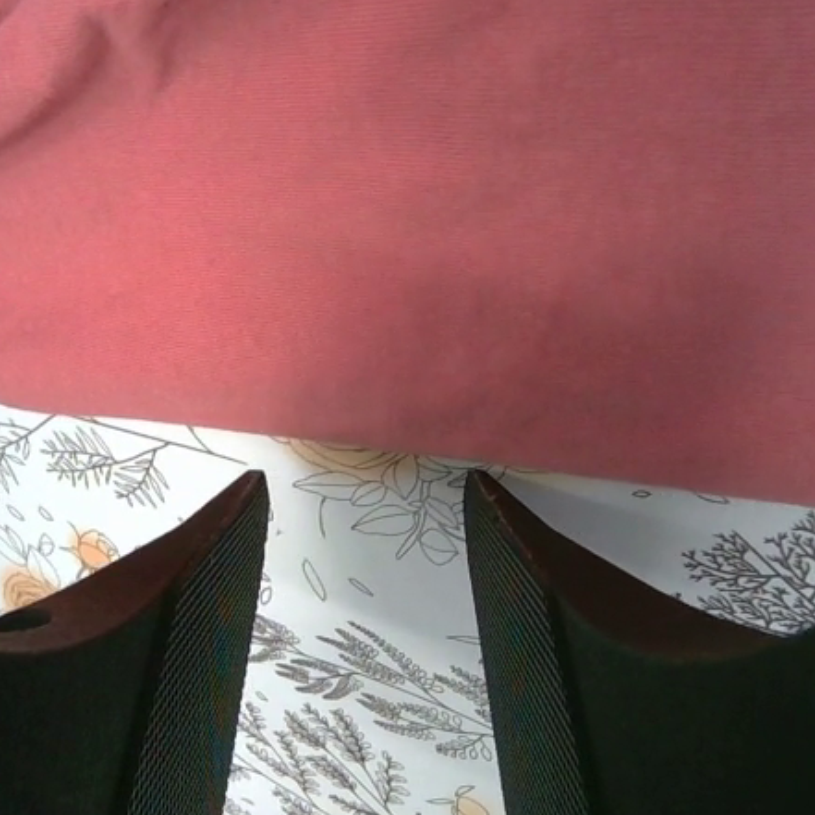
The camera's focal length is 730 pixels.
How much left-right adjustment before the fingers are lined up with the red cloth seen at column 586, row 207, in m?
Right by 0.03 m.
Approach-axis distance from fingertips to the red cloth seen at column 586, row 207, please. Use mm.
Approximately 13 mm.
